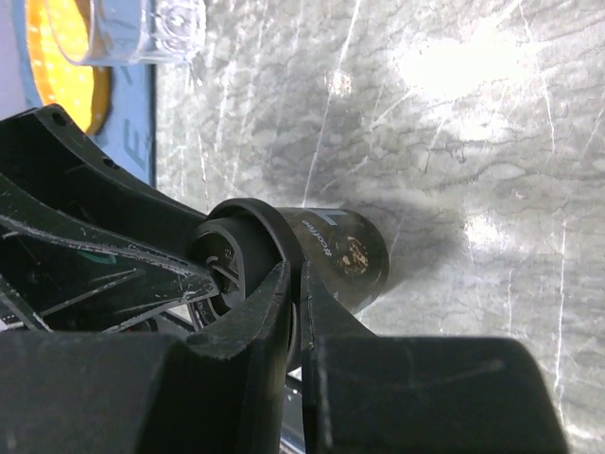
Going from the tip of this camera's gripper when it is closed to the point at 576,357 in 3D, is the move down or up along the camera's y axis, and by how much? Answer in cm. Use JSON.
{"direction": "down", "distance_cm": 4.7}

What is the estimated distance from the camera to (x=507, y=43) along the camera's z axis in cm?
16.9

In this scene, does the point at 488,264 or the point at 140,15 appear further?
the point at 140,15

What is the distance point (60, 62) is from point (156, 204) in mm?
418

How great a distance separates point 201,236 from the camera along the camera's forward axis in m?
0.180

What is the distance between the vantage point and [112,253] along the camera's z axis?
165 mm

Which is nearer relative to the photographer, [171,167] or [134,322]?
[134,322]

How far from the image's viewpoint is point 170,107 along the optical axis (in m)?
0.357

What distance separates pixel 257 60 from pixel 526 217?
20.6 centimetres

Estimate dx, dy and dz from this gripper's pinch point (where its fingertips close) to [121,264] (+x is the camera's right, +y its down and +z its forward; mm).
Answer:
(-82, 0, 22)

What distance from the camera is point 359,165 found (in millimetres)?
235

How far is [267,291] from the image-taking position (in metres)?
0.112

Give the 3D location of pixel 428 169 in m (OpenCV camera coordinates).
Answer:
(0.066, -0.031, 0.207)

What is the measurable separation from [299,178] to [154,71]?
0.206m

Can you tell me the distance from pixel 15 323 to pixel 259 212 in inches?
4.98

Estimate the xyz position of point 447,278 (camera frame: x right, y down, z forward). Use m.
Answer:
(0.080, 0.031, 0.214)

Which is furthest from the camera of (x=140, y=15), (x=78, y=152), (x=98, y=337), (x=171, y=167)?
(x=171, y=167)

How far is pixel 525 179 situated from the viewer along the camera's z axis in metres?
0.177

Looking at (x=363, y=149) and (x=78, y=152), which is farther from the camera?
(x=363, y=149)

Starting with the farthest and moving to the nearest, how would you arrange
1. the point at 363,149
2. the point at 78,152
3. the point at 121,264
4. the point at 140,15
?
the point at 140,15 > the point at 363,149 > the point at 78,152 > the point at 121,264

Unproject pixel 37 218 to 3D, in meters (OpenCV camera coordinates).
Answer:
(-0.114, -0.003, 0.153)

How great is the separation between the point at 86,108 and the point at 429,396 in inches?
21.19

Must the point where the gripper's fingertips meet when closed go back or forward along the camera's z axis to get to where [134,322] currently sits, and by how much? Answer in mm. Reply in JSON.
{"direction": "forward", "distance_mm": 35}

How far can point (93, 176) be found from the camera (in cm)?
19.5

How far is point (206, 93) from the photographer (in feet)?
1.041

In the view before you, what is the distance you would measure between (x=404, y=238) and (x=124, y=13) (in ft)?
0.802

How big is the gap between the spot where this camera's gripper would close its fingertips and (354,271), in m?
0.057
